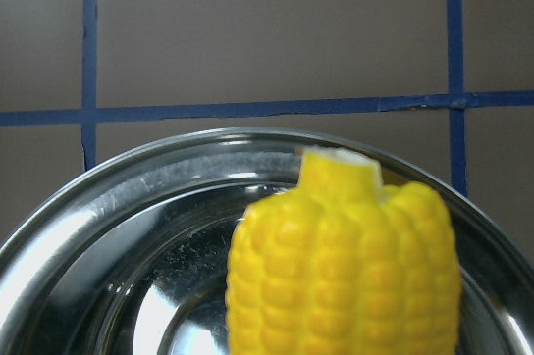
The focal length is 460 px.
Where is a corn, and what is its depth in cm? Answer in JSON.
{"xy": [344, 292], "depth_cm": 10.3}
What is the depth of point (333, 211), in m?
0.109
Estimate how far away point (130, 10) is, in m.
0.306
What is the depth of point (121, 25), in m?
0.306
